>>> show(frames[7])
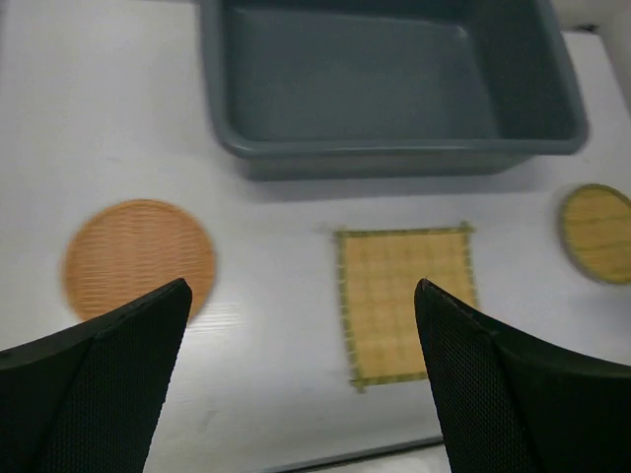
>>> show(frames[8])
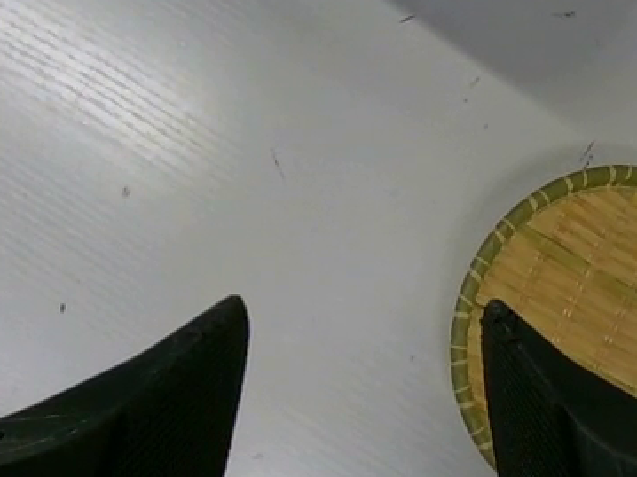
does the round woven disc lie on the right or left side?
Right
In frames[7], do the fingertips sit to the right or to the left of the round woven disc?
Right
